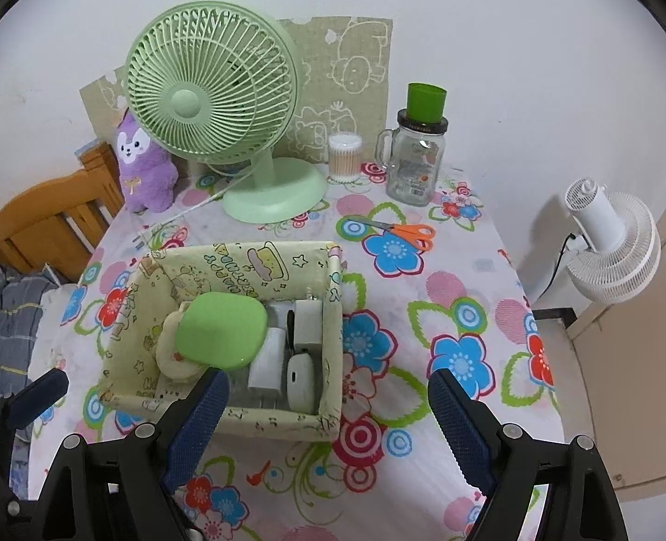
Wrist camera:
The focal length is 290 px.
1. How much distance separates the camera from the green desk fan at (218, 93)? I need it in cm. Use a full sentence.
Measured from the camera, the green desk fan at (218, 93) is 22.3 cm away.
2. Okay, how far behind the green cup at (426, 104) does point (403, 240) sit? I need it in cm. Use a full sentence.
From the viewpoint, point (403, 240) is farther than the green cup at (426, 104) by approximately 7.4 cm.
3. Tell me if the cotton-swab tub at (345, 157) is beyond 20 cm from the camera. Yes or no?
Yes
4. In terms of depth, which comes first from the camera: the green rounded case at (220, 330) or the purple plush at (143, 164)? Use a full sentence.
Comparing the green rounded case at (220, 330) and the purple plush at (143, 164), the smaller distance from the camera belongs to the green rounded case.
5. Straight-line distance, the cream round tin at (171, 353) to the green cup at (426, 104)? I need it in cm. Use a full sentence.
The Euclidean distance from the cream round tin at (171, 353) to the green cup at (426, 104) measures 41.1 cm.
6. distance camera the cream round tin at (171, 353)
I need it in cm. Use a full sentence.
The cream round tin at (171, 353) has a depth from the camera of 23.6 cm.
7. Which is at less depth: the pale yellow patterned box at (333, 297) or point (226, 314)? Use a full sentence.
Of the pale yellow patterned box at (333, 297) and point (226, 314), the lower depth value goes to the pale yellow patterned box at (333, 297).
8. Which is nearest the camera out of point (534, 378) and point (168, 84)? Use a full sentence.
Of point (168, 84) and point (534, 378), the one nearer the lens is point (168, 84).
